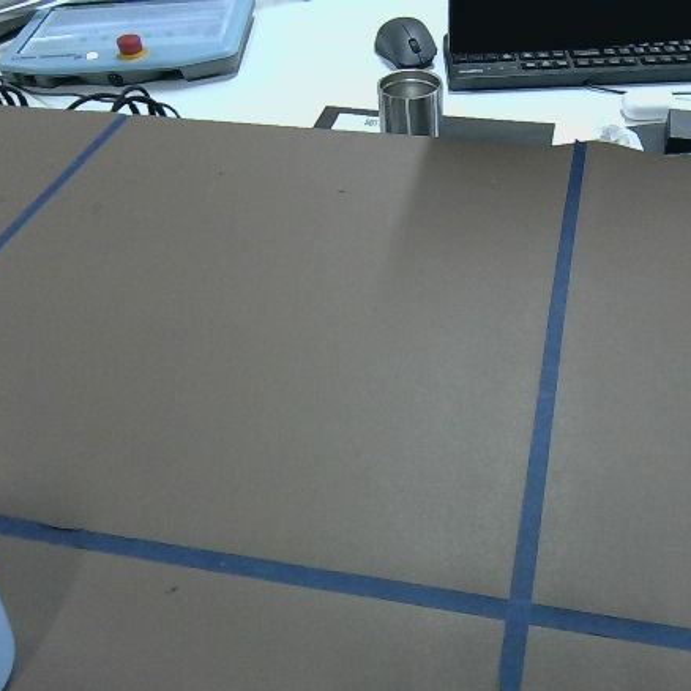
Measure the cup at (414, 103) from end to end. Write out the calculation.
Actual span: about 5.4 cm
Opposite edges: (379, 103), (440, 103)
Span in pixels = 440 - 379 = 61 px
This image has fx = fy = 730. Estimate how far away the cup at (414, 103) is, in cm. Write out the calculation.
Distance from the camera = focal length * actual span / span in pixels = 730 * 5.4 / 61 = 64.6 cm
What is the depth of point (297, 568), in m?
0.345
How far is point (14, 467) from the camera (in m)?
0.388
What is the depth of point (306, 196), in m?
0.555
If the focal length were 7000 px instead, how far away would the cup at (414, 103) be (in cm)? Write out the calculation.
Distance from the camera = focal length * actual span / span in pixels = 7000 * 5.4 / 61 = 619.7 cm
